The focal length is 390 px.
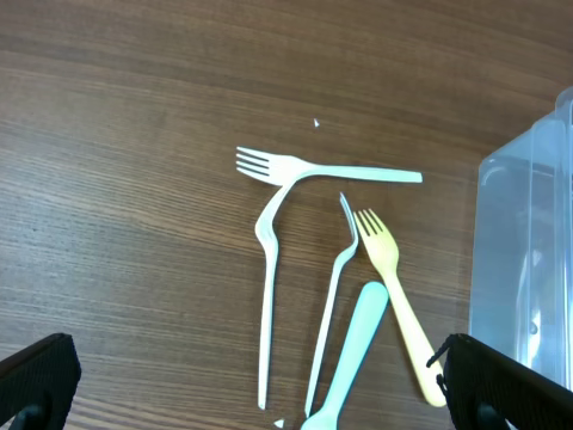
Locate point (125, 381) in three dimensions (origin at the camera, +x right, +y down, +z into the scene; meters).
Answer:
(-0.112, 0.116, 0.261)

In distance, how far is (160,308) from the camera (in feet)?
0.914

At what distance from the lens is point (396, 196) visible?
34.2 cm

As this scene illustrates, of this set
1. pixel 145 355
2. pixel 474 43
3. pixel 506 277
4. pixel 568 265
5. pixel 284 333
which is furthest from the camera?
pixel 474 43

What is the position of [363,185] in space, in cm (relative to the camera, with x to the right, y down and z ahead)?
(6.6, -2.5, 33.8)

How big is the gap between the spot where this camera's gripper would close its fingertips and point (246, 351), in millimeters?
200

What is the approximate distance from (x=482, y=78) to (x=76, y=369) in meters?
0.429

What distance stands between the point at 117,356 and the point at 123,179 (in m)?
0.132

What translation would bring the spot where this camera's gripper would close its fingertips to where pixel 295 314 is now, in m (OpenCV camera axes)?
(0.013, 0.042, 0.202)

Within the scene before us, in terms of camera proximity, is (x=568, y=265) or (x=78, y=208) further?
(x=78, y=208)

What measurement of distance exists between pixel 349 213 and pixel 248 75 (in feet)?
0.497

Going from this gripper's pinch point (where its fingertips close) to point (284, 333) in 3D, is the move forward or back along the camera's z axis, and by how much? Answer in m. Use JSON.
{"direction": "forward", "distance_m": 0.196}

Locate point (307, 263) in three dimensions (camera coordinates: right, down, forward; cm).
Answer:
(1.6, 3.8, 30.9)

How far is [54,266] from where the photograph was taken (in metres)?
0.272

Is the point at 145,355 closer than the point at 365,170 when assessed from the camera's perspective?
Yes

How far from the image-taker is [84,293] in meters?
0.271

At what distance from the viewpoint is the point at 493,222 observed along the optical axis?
0.347m

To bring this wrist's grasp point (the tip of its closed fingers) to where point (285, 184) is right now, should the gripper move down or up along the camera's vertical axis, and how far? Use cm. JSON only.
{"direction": "up", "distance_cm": 5.9}

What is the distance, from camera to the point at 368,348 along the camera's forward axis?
30.1 centimetres

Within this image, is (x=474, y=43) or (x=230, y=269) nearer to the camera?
(x=230, y=269)

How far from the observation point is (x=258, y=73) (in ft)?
1.144

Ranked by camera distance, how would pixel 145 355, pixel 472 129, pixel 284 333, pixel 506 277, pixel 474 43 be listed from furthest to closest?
pixel 474 43 > pixel 472 129 > pixel 506 277 > pixel 284 333 > pixel 145 355

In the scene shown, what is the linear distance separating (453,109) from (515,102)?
71 mm

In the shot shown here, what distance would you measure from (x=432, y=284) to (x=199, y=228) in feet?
0.640

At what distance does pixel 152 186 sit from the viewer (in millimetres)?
302

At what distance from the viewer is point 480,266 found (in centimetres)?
33.8

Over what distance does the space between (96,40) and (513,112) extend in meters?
0.398
